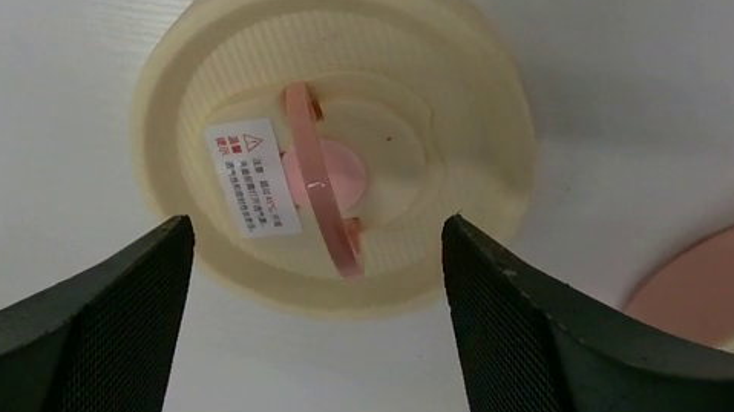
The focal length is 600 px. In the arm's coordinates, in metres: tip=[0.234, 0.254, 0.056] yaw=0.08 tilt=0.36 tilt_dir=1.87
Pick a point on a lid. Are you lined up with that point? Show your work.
Lid: at (330, 106)
Where the gripper would land: (312, 227)
Gap right in the image ~ 0.002 m
Gap up in the image ~ 0.021 m
Image right, in the arm's axes = (cos(yaw), sin(yaw)) = (cos(0.08), sin(0.08)) = (0.997, 0.080)
Image up, in the arm's axes = (-sin(yaw), cos(yaw)) = (-0.080, 0.997)
Move = gap right * image right + gap up * image up = 0.002 * (0.997, 0.080) + 0.021 * (-0.080, 0.997) = (0.000, 0.021) m
Goal = tip + move = (0.234, 0.254) + (0.000, 0.021) = (0.234, 0.275) m
Distance to move = sqrt(0.000**2 + 0.021**2) = 0.021 m
Lined up (within 0.02 m)? 0.021 >= 0.02, so no
